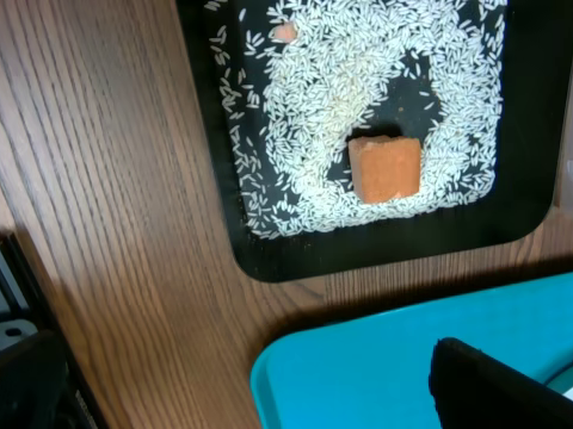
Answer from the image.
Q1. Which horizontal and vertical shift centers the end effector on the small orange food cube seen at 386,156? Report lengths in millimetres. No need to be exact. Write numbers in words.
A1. Right by seventy-nine millimetres; up by five millimetres

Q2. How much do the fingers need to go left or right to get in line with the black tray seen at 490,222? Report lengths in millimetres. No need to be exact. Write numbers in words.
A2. Right by one hundred sixty-five millimetres

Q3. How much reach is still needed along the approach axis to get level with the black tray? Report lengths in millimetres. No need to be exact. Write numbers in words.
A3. One hundred sixty-four millimetres

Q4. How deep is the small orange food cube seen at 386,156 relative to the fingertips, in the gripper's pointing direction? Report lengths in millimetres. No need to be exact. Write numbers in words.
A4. One hundred forty-four millimetres

